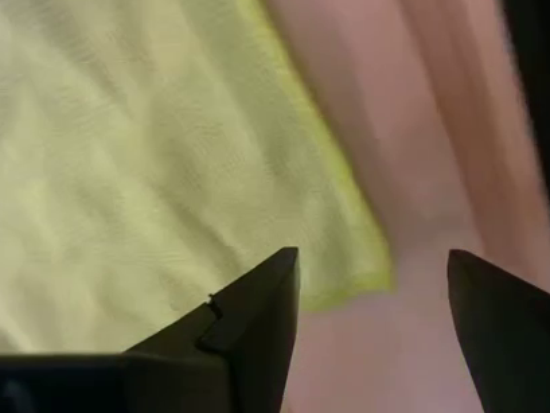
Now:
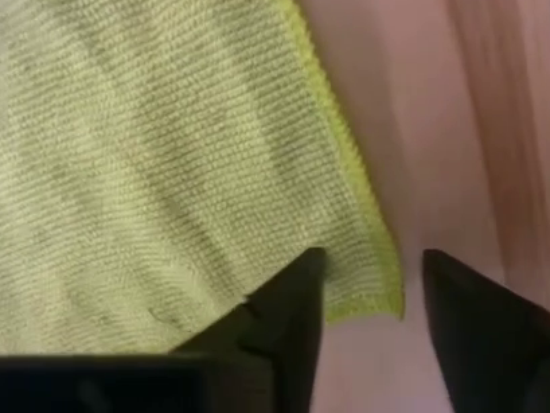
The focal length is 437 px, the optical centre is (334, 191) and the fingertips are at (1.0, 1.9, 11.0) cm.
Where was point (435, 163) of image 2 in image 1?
[409, 154]
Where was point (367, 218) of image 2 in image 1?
[355, 208]
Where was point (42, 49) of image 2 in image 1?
[59, 86]
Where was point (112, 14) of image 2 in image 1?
[115, 51]
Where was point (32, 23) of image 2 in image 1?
[49, 66]
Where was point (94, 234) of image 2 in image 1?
[116, 244]
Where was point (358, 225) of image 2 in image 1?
[348, 215]
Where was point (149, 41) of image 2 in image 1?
[150, 71]
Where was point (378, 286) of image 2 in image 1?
[369, 266]
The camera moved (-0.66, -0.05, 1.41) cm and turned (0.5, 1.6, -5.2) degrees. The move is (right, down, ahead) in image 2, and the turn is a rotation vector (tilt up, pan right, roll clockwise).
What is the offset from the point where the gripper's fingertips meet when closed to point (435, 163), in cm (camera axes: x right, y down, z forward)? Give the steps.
Same point in image 1: (409, 154)
Lens distortion: small
Without the rotation = (409, 154) rotated by (-0.5, -1.6, 5.2) degrees = (399, 164)
Shift in x = 399 - 435 = -36 px
Pixels from centre = 399 - 334 = 65 px
Depth = (focal length * move right - pixels from centre * move ahead) / shift = (437 * (-0.66) - 65 * 1.41) / (-36) = (-288.42 - 91.65) / (-36) = -380.07 / (-36) = 10.6 cm
Right of the camera = (x - centre x) * depth / focal length = (435 - 334) * 10.6 / 437 = 2.4 cm
Down from the camera = (y - centre y) * depth / focal length = (163 - 191) * 10.6 / 437 = -0.7 cm
From the fingertips = (right, down, depth) - fingertips = (2.4, -0.7, 10.6) - (1.0, 1.9, 11.0) = (1.4, -2.6, -0.4) cm
Between the fingers? no
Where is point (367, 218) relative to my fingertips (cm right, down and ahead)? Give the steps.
Same point in image 1: (355, 208)
Lens distortion: small
Without the rotation = (355, 208) rotated by (-0.5, -1.6, 5.2) degrees = (341, 213)
Shift in x = 341 - 367 = -26 px
Pixels from centre = 341 - 334 = 7 px
Depth = (focal length * move right - pixels from centre * move ahead) / shift = (437 * (-0.66) - 7 * 1.41) / (-26) = (-288.42 - 9.87) / (-26) = -298.29 / (-26) = 11.5 cm
Right of the camera = (x - centre x) * depth / focal length = (367 - 334) * 11.5 / 437 = 0.9 cm
Down from the camera = (y - centre y) * depth / focal length = (218 - 191) * 11.5 / 437 = 0.7 cm
From the fingertips = (right, down, depth) - fingertips = (0.9, 0.7, 11.5) - (1.0, 1.9, 11.0) = (-0.1, -1.2, 0.5) cm
Between the fingers? maybe
